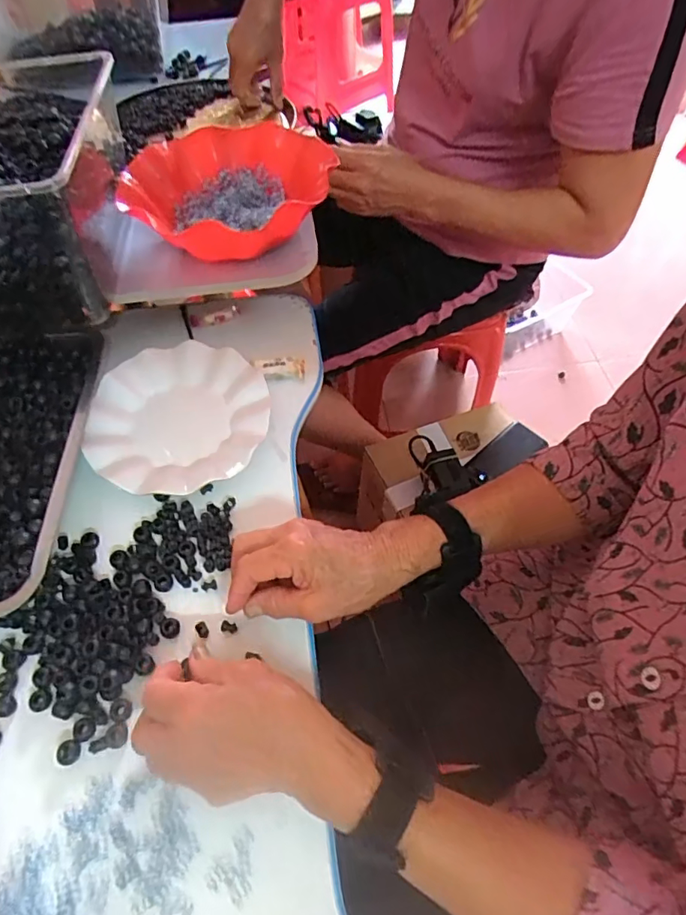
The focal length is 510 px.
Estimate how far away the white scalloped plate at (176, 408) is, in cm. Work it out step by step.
Edges: (85, 422), (270, 422)
True span ≈ 18.5 cm
Span in the image = 270 − 85 = 185 px
Depth = focal length × true span / span in the image = 510 × 18.5 / 185 = 51.0 cm
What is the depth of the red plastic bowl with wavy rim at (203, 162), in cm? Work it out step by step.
Edges: (116, 202), (328, 184)
True span ≈ 23.2 cm
Span in the image = √((328 − 116)² + (202 − 184)²) = 213 px
Depth = focal length × true span / span in the image = 510 × 23.2 / 213 = 55.5 cm
